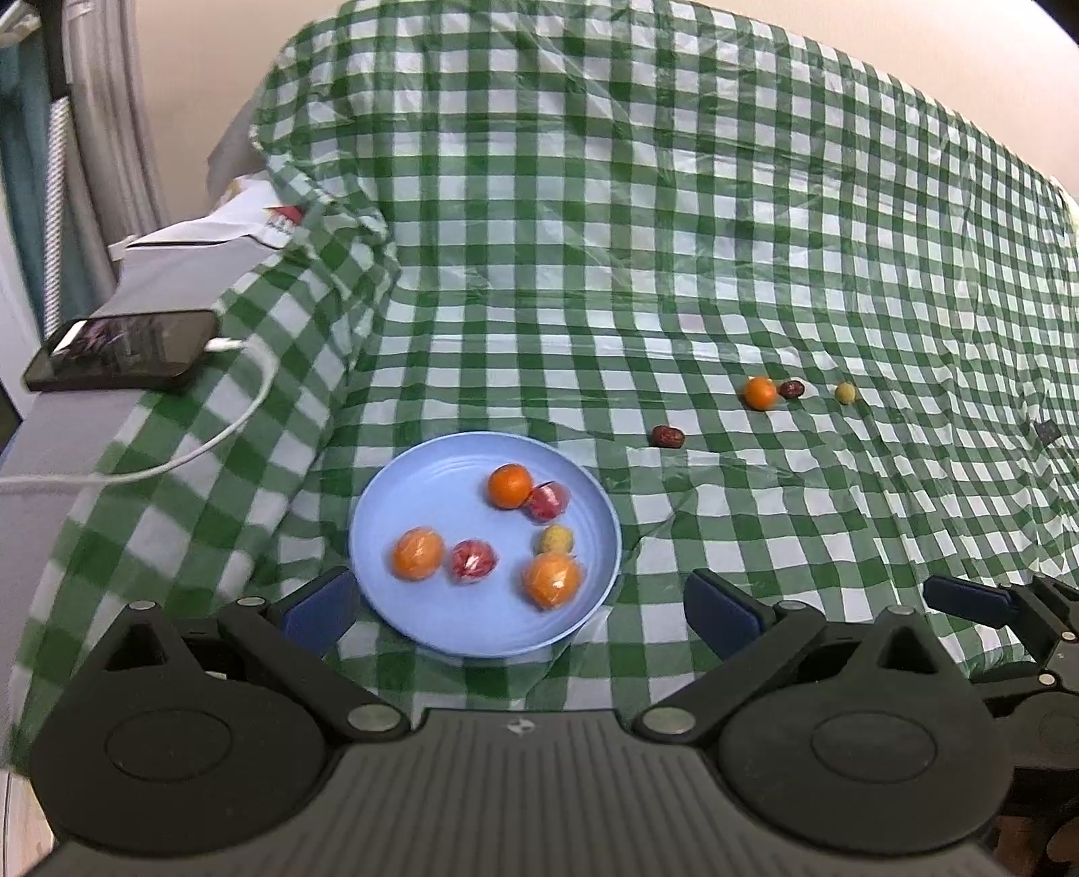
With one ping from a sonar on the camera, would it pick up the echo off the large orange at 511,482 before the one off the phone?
no

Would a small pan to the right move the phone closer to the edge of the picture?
yes

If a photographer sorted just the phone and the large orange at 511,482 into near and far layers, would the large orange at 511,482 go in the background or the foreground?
the background

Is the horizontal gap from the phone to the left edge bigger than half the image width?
no

